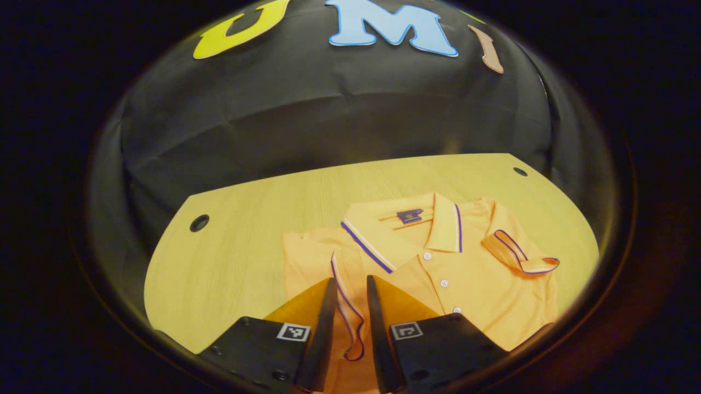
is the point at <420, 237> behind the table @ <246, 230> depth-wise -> no
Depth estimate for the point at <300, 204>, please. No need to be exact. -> about 28 centimeters
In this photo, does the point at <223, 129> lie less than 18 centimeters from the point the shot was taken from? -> no
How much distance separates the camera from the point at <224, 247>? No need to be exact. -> about 21 centimeters
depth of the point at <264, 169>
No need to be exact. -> about 42 centimeters
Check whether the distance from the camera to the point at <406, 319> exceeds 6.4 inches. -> no
